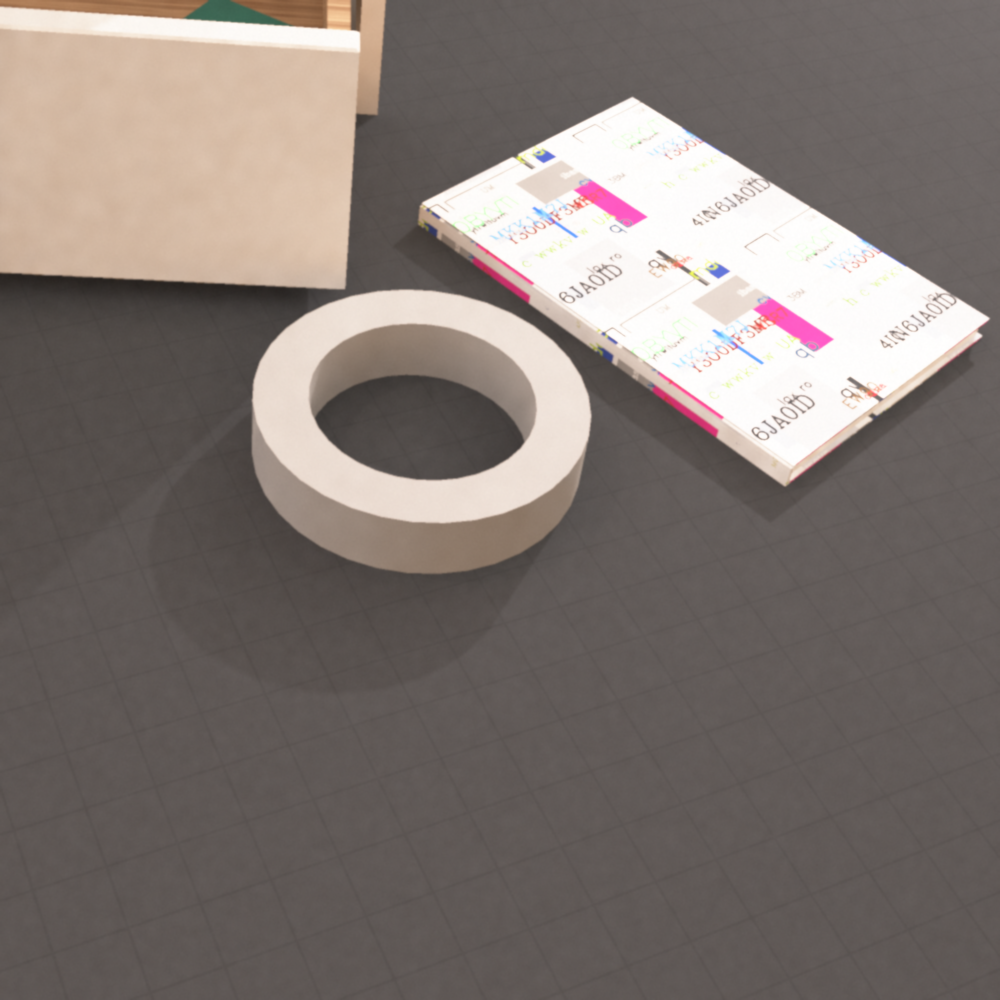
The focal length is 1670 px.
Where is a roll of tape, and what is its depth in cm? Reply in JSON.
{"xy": [405, 508], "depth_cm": 52.1}
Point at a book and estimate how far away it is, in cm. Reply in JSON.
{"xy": [706, 284], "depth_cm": 63.9}
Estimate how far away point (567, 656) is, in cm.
51.8
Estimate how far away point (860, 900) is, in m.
0.470
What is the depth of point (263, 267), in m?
0.601
